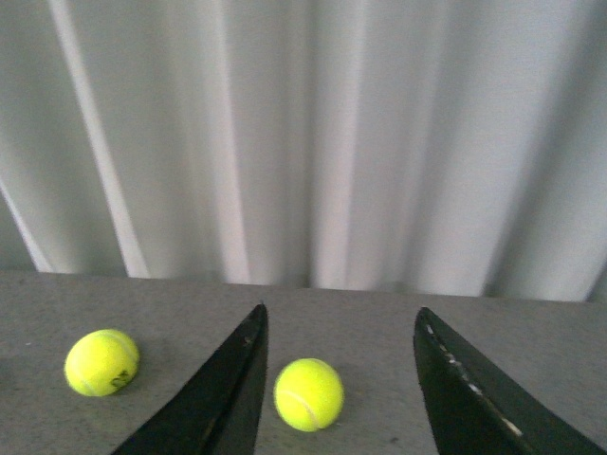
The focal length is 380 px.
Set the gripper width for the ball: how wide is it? 6.9 centimeters.
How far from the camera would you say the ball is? 35.0 centimeters.
